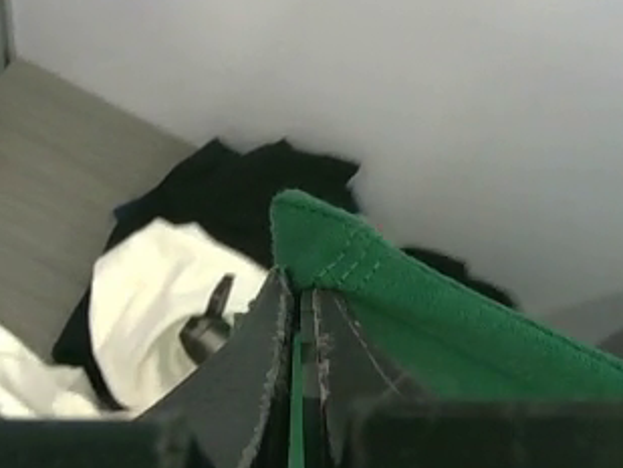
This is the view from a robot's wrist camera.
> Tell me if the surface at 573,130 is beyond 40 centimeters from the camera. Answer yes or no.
Yes.
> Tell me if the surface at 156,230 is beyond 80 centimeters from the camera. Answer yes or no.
No.
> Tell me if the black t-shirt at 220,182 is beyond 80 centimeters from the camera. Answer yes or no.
No.
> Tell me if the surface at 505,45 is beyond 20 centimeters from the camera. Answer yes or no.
Yes.
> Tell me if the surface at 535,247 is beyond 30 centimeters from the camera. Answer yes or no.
Yes.
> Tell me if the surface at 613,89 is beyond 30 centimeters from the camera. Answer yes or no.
Yes.
